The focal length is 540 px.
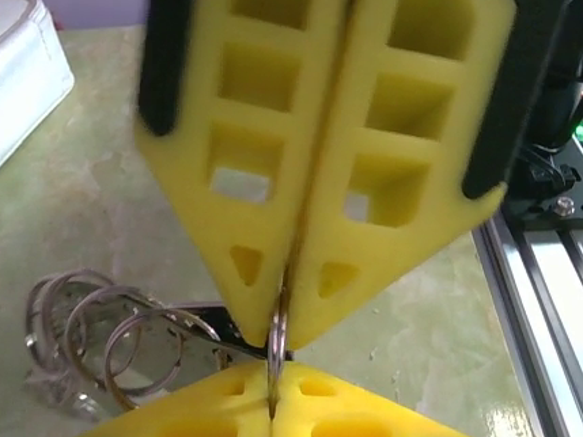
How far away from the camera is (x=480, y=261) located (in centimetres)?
35.5

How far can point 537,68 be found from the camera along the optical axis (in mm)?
71

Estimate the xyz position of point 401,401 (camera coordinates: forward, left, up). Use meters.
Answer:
(0.291, -0.058, -0.097)

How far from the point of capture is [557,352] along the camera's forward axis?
30.9cm

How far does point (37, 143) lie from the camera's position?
0.479 meters

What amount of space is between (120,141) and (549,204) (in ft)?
1.155

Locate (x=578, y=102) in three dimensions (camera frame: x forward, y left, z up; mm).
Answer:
(381, -202, 82)

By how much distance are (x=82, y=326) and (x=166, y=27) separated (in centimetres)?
29.3

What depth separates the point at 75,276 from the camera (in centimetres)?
35.2

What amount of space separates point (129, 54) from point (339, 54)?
58.1 cm

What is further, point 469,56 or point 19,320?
point 19,320

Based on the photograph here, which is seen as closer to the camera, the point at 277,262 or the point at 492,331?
the point at 277,262

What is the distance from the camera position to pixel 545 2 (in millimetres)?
68

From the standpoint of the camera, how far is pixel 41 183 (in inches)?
17.22

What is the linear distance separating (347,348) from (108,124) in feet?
1.047

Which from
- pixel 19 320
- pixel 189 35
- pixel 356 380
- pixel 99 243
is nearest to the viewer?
pixel 189 35

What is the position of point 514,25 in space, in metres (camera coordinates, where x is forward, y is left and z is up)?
(0.069, -0.029, 0.025)

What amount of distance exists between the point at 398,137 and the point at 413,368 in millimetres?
256

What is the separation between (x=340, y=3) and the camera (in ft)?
0.222

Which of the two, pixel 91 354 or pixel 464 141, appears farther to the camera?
pixel 91 354

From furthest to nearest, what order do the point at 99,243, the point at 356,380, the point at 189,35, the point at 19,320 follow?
the point at 99,243, the point at 19,320, the point at 356,380, the point at 189,35

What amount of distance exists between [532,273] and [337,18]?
0.322m

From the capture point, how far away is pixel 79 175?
44.2cm
